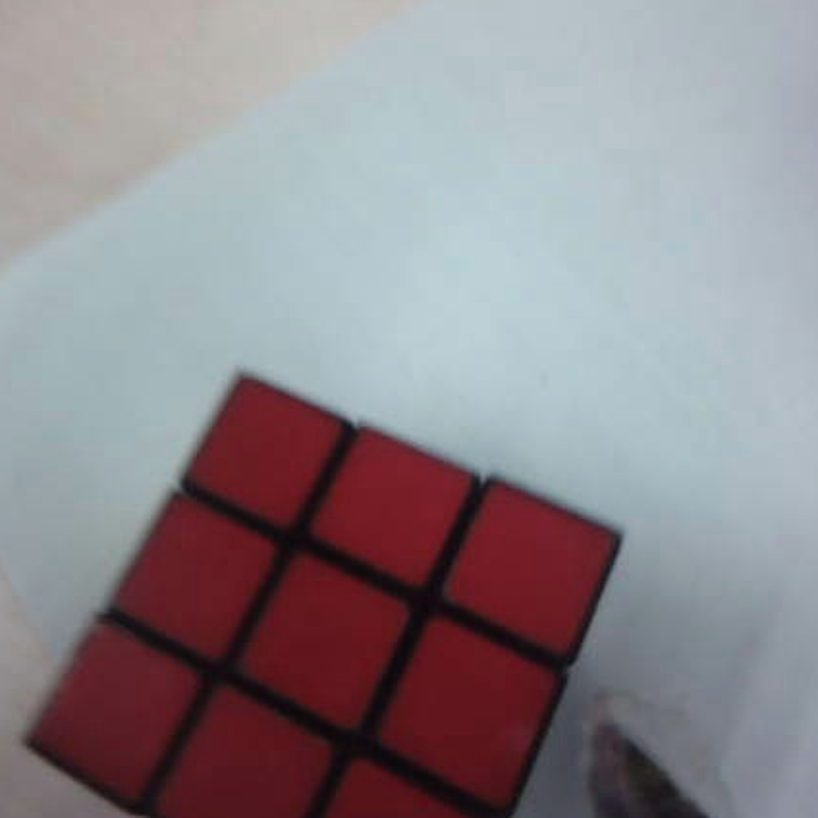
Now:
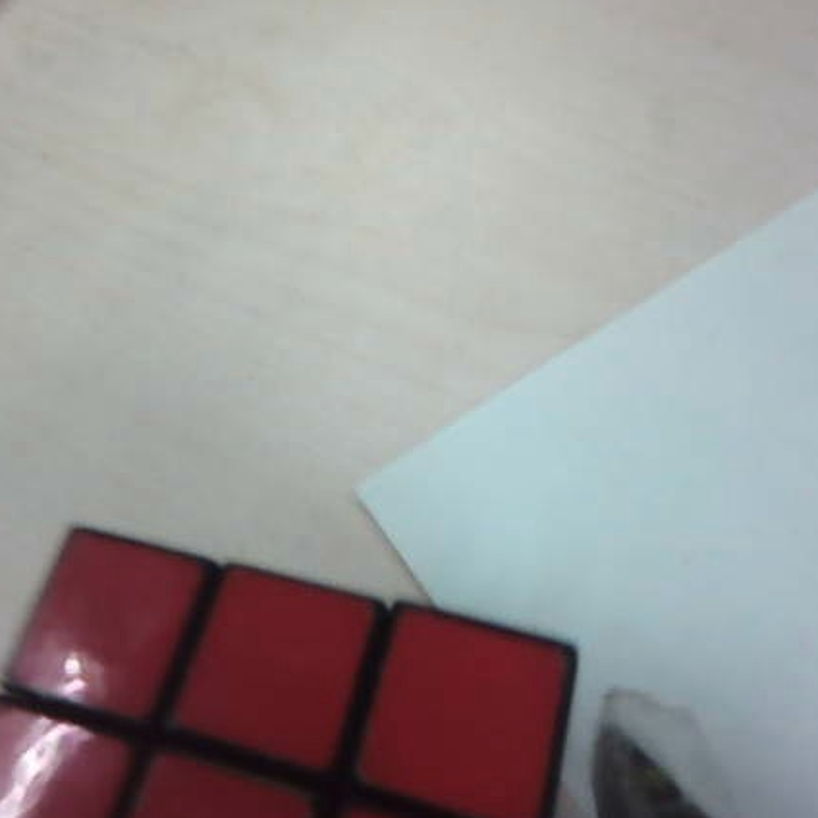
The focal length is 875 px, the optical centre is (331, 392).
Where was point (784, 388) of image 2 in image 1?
[238, 230]
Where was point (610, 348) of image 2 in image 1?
[125, 196]
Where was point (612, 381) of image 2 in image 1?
[120, 223]
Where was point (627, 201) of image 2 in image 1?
[168, 72]
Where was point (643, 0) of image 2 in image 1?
out of view
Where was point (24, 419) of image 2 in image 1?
out of view
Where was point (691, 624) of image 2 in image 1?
[127, 403]
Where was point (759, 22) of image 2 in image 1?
out of view
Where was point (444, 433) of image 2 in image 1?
out of view
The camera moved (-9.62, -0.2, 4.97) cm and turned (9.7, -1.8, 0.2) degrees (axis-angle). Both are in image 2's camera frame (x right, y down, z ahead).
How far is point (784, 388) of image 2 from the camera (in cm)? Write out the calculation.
Same point in image 1: (238, 230)
Lens distortion: small
Without the rotation = (238, 230) rotated by (-9.7, 1.8, -0.2) degrees = (267, 380)
Shift in x = 267 - 784 = -517 px
Pixels from centre = 267 - 331 = -64 px
Depth = (focal length * move right - pixels from centre * move ahead) / shift = (875 * (-9.62) - (-64) * 4.97) / (-517) = (-8417.5 - (-318.08)) / (-517) = -8099.42 / (-517) = 15.7 cm
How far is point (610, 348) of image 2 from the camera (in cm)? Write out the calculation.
Same point in image 1: (125, 196)
Lens distortion: small
Without the rotation = (125, 196) rotated by (-9.7, 1.8, -0.2) degrees = (158, 349)
Shift in x = 158 - 610 = -452 px
Pixels from centre = 158 - 331 = -173 px
Depth = (focal length * move right - pixels from centre * move ahead) / shift = (875 * (-9.62) - (-173) * 4.97) / (-452) = (-8417.5 - (-859.81)) / (-452) = -7557.69 / (-452) = 16.7 cm
